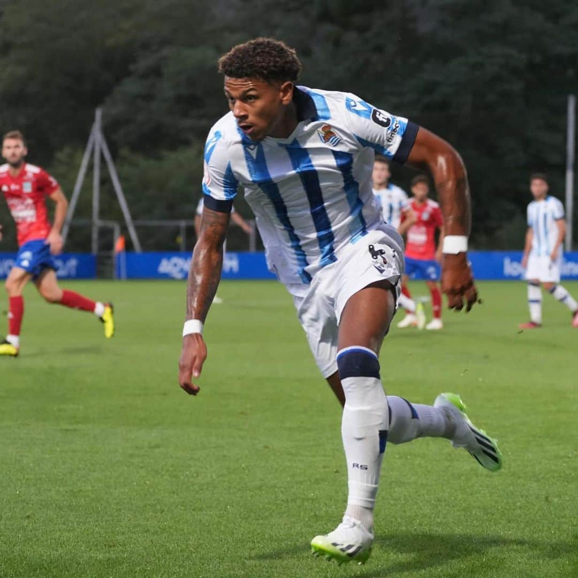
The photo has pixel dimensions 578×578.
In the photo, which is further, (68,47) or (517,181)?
(68,47)

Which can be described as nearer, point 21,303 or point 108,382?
point 108,382

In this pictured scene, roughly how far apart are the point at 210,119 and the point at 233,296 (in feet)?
105

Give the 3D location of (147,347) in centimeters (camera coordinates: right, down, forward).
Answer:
(-161, 66, 1416)

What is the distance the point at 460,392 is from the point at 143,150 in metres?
51.7

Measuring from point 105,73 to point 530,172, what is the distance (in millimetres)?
24063

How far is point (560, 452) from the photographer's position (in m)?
7.17

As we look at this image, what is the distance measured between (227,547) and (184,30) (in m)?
59.8

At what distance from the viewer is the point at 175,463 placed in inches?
272

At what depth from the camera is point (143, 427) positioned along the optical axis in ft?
26.9

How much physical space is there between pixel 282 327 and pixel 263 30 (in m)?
43.4

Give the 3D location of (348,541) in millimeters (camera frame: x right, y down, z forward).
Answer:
(214, 906, 4449)

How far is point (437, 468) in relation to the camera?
675cm

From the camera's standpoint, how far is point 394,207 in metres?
17.5

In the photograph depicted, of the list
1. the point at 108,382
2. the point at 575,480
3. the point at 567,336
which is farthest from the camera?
the point at 567,336

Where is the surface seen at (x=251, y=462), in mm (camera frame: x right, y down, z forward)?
(-210, 964, 6895)

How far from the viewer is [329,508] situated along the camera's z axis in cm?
577

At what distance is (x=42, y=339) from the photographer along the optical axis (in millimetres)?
15250

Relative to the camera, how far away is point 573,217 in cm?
4559

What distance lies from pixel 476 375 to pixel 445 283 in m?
6.56

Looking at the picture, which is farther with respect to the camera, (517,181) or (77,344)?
(517,181)

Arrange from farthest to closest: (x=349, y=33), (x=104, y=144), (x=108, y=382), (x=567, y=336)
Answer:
(x=349, y=33)
(x=104, y=144)
(x=567, y=336)
(x=108, y=382)

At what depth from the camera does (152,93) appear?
197 feet
